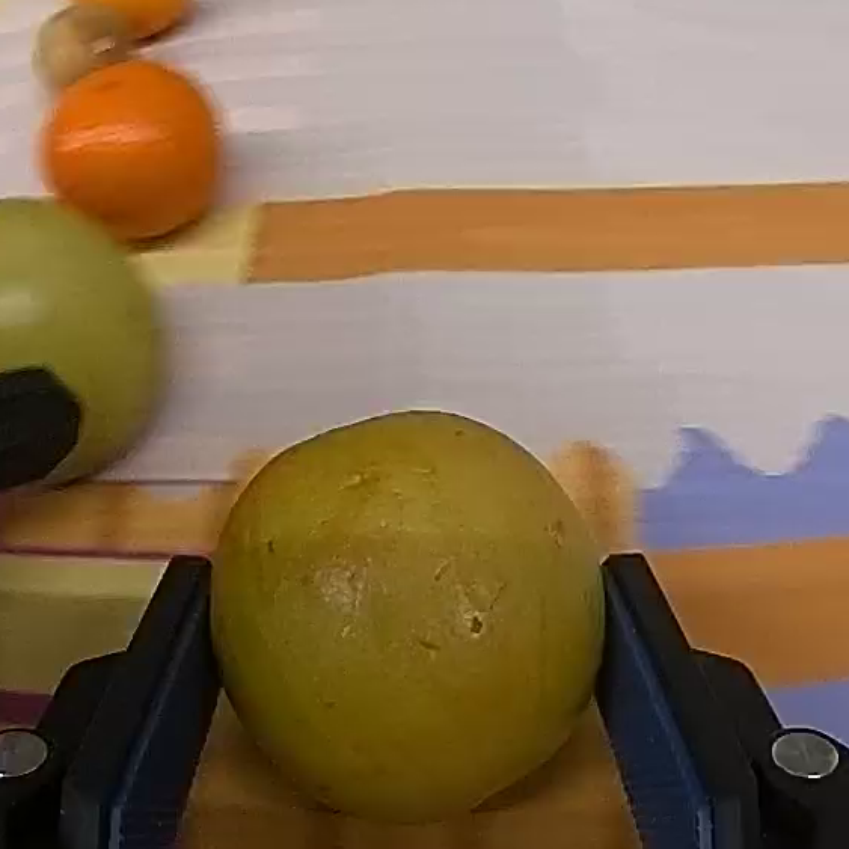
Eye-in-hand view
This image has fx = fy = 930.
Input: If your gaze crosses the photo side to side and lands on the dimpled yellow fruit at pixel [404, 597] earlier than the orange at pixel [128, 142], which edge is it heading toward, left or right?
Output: left
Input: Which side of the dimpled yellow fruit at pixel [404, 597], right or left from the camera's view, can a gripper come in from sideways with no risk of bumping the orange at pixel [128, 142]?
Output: right
